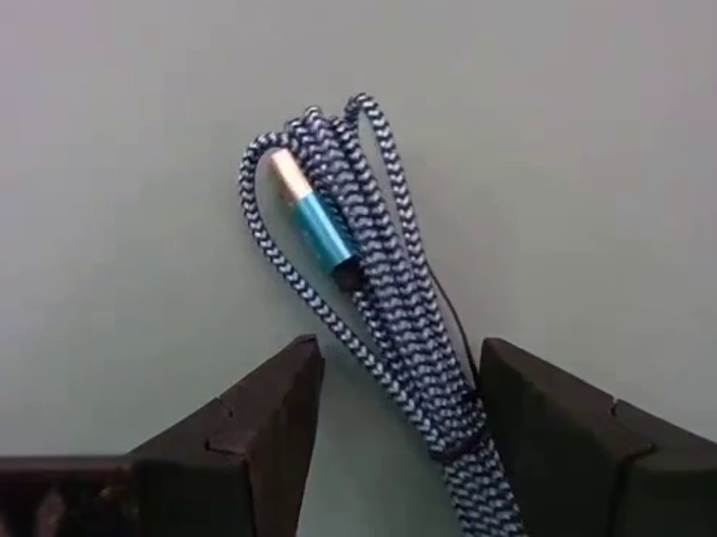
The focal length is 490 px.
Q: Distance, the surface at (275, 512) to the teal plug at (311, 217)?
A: 60 mm
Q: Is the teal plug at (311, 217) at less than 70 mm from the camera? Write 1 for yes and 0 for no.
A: 0
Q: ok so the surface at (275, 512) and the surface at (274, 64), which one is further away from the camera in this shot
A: the surface at (274, 64)
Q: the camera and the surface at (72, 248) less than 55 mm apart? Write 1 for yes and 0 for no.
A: 0
